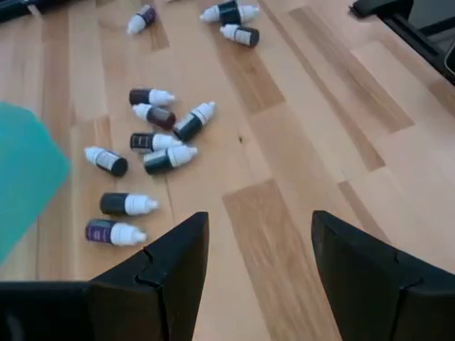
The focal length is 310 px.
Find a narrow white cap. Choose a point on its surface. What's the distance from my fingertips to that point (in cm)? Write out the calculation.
Where the fingertips would meet: at (262, 226), depth ≈ 11.0 cm
Narrow white cap: at (149, 203), depth ≈ 25.0 cm
Ahead = object depth - fingertip depth = 25.0 - 11.0 = 14.0 cm
Right of the fingertips ≈ -7.9 cm
Down from the fingertips ≈ 0.5 cm
Total distance = √(ahead² + right² + down²) = √(14.0² + (-7.9)² + 0.5²) = 16.1 cm
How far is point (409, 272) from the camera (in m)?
0.063
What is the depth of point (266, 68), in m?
0.329
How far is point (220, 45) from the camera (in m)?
0.362
